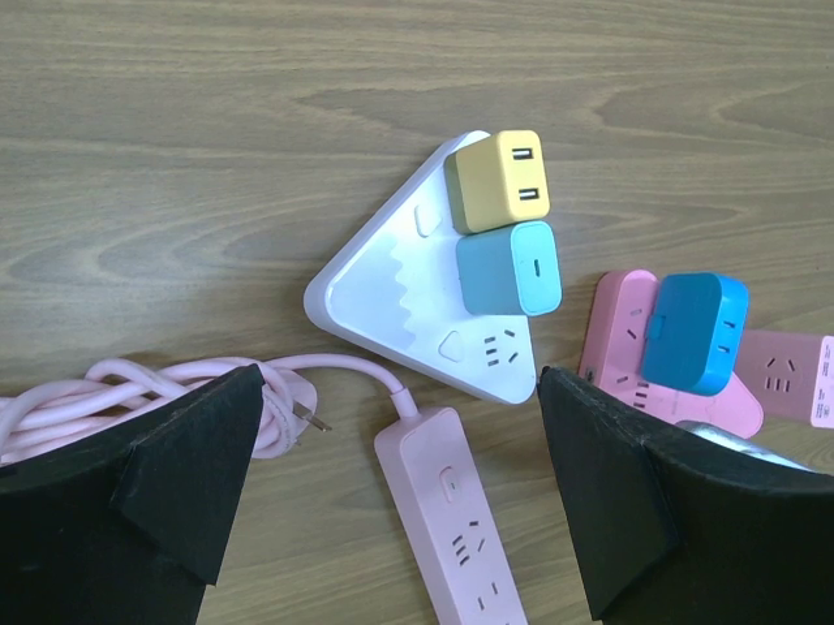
Input: Looking at the gripper, is the light blue charger located at (x=508, y=266) off to its left or its right?
Output: Right
Input: Left or right: which way must the jaws travel to line up with the yellow charger located at (x=497, y=181)?
Output: Right
Input: How far do the arm's fingertips sit from the long pink power strip located at (x=424, y=452)? Report lengths in inches.
Output: About 5.0 in
Input: how far do the fingers have to go forward to get to the yellow charger located at (x=497, y=181)
Report lengths in inches.
Output: About 4.2 in
Input: After going 6.3 in forward, am I still short of the light blue charger located at (x=508, y=266)?
Output: No
